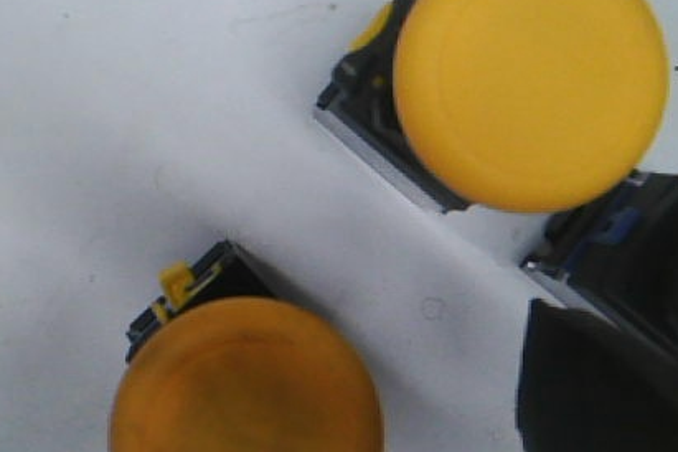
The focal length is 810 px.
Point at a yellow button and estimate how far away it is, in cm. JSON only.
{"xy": [532, 66], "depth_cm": 11.4}
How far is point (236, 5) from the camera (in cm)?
18.6
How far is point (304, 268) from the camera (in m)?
0.188
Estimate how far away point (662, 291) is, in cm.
15.3
